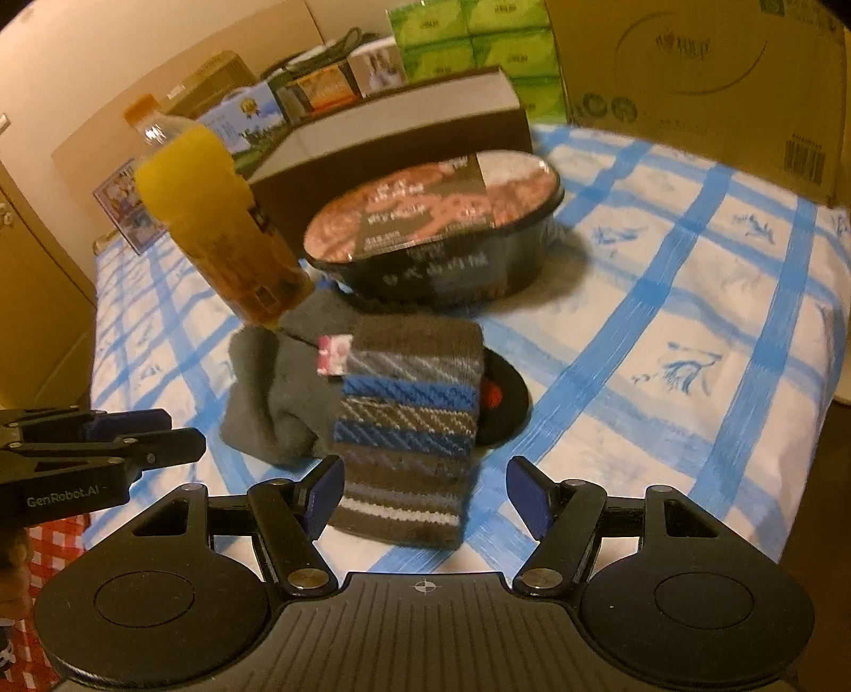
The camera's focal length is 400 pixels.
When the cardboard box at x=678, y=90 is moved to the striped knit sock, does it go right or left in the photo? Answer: Left
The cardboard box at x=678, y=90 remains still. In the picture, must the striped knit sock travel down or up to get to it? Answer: Up
